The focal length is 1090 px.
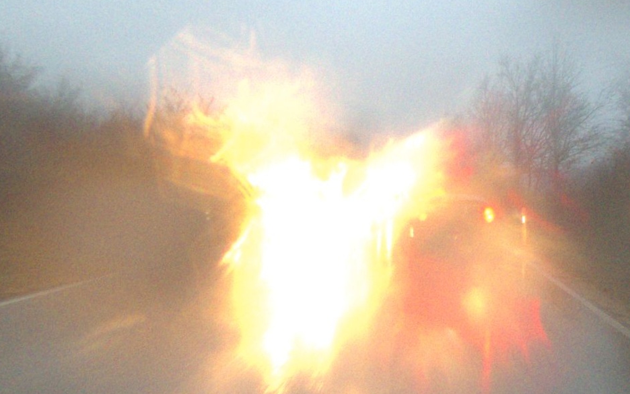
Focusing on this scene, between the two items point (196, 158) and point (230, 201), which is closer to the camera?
point (230, 201)

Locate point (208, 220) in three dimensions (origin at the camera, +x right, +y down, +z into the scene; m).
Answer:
(-3.02, 0.64, 32.00)

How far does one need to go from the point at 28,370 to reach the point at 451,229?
9.72 metres

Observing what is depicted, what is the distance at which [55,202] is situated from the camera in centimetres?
3028

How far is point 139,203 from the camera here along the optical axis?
127ft

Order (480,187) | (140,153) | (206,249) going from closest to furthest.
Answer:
(480,187) → (206,249) → (140,153)

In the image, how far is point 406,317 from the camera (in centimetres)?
1790

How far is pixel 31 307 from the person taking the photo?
48.1 ft

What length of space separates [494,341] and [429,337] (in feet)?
3.55

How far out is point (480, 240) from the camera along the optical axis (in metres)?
17.9

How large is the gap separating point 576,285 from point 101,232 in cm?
1610

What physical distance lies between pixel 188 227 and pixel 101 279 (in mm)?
12991

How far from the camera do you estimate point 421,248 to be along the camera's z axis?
18.0m

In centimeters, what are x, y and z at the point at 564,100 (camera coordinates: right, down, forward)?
(1146, -427, 4912)

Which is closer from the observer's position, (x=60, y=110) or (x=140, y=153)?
(x=60, y=110)

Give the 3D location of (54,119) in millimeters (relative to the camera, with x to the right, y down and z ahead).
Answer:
(-7666, -2189, 33561)

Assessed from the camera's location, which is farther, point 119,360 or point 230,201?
point 230,201

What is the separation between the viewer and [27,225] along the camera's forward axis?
2625 cm

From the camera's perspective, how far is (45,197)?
29.4 m

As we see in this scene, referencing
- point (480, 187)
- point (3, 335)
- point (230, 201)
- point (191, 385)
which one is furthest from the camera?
point (230, 201)

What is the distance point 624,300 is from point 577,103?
35079 mm

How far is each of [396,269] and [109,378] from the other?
9.35 m

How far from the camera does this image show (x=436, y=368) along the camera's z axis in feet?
58.8
